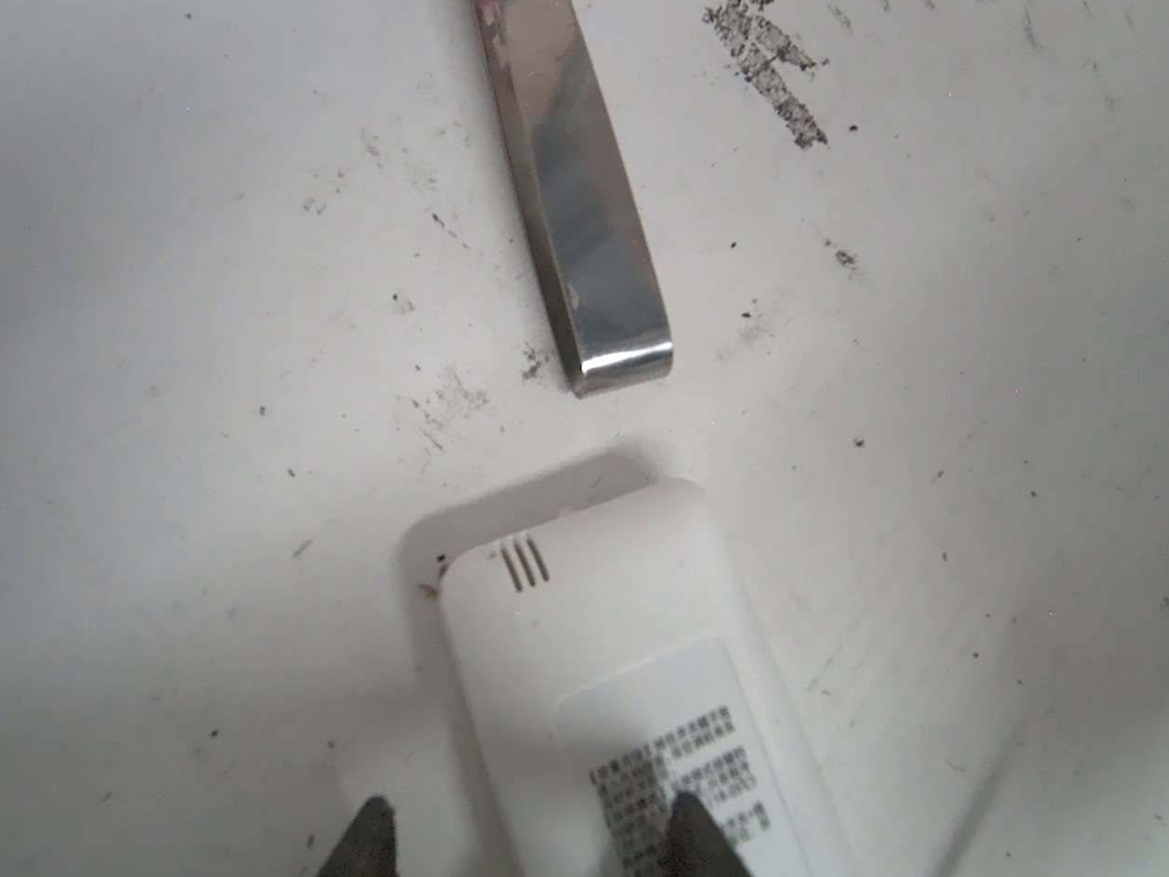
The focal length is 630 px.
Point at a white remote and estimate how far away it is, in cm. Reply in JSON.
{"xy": [582, 617], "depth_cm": 10.5}
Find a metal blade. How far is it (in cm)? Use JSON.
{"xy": [573, 164], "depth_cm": 12.5}
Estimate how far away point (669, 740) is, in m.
0.102
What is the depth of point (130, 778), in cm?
10.0
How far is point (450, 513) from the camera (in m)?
0.120
